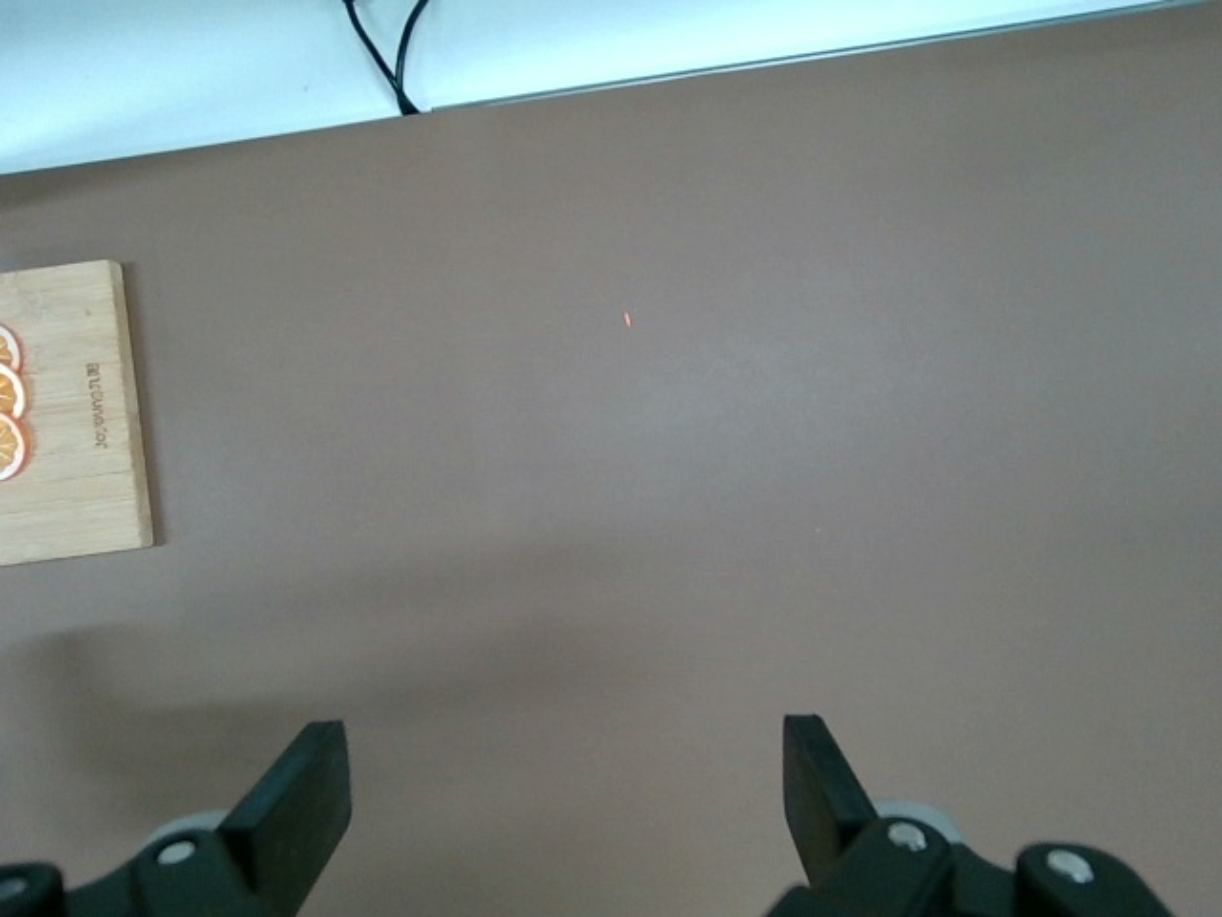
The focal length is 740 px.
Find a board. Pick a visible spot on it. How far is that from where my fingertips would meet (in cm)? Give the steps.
Where the fingertips would meet: pixel (567, 730), depth ≈ 16.4 cm
Board: pixel (73, 501), depth ≈ 59.3 cm
Ahead = object depth − fingertip depth = 59.3 − 16.4 = 42.9 cm
Right of the fingertips ≈ -42.9 cm
Down from the fingertips ≈ -2.7 cm
Distance = √(ahead² + right² + down²) = √(42.9² + (-42.9)² + (-2.7)²) = 60.7 cm
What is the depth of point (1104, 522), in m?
0.59
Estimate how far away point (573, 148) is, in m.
0.60
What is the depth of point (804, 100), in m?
0.60
